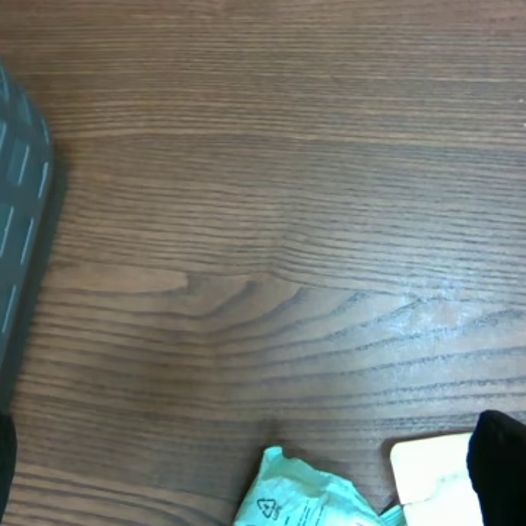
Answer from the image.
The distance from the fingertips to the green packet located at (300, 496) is 16.2 centimeters.
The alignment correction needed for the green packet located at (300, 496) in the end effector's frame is 3.1 centimeters right and 13.3 centimeters down.
